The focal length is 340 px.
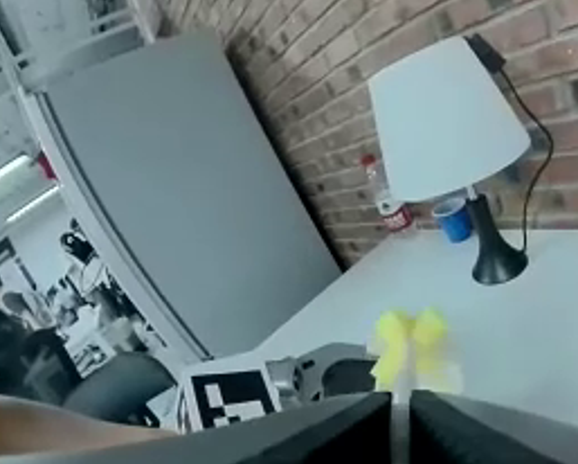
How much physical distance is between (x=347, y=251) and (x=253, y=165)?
1.429ft

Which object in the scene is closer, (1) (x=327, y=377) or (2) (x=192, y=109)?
(1) (x=327, y=377)

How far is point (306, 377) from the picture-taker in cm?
28.2

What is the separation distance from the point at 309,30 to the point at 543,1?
53.3cm

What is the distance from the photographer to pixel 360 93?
2.341 feet

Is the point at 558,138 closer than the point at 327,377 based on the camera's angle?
No

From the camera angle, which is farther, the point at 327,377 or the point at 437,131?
the point at 437,131

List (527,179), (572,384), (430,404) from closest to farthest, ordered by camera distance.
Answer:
(430,404), (572,384), (527,179)

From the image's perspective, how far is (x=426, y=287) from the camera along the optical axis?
56.8 cm

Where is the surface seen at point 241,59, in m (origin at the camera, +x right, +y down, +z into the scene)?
(-0.172, -0.542, 1.057)

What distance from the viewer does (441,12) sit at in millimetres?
453

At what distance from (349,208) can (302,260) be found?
0.737ft

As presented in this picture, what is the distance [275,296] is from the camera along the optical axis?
1049 mm

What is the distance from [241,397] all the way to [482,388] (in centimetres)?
27.6

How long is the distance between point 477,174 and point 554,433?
1.140 ft

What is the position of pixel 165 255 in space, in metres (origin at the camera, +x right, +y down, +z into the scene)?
(-0.326, 0.061, 0.924)

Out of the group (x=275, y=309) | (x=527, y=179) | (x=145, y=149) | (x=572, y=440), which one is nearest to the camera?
(x=572, y=440)

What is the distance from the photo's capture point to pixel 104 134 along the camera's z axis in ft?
2.82

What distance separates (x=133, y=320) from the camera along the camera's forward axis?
334.7 centimetres

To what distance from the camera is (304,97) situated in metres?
0.90

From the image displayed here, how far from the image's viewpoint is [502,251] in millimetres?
453

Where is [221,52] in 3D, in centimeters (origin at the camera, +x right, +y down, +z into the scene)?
(-22.4, -52.6, 98.7)

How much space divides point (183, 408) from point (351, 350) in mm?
151
